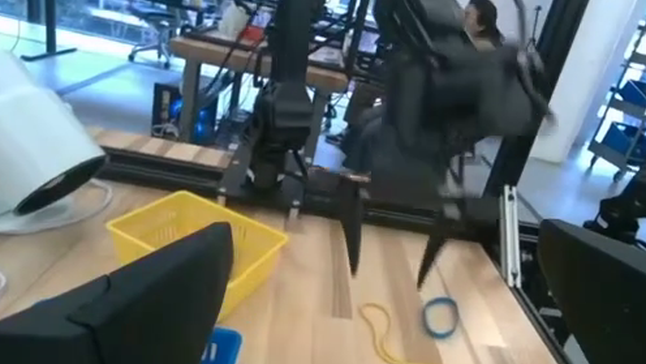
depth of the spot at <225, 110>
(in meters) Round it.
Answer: 2.86 meters
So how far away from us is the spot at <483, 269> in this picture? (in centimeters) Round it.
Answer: 60 centimeters
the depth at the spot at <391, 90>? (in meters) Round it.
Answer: 0.37 meters
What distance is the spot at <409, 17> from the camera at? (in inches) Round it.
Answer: 14 inches
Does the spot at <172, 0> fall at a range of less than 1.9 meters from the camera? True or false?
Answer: False
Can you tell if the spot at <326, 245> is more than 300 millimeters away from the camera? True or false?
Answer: True
